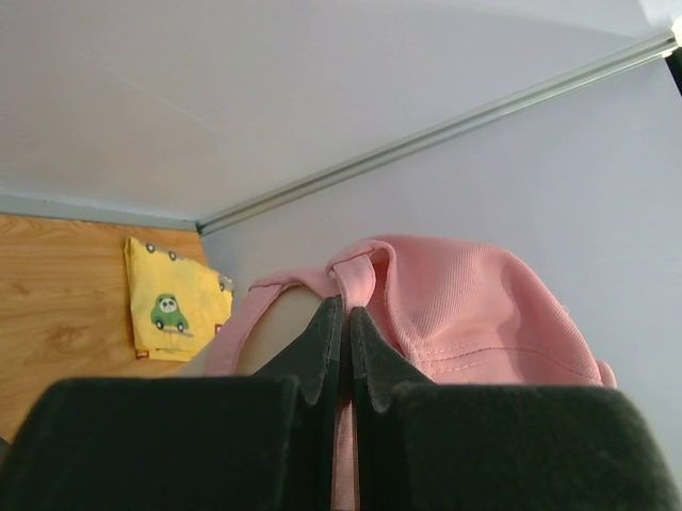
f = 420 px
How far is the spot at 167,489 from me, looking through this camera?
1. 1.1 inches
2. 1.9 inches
1
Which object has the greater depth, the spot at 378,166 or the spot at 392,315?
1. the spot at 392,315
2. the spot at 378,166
2
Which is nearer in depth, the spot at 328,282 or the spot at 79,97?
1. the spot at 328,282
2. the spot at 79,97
1
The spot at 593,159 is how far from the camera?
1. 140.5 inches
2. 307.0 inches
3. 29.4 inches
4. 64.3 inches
3
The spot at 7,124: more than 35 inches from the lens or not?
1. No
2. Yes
1
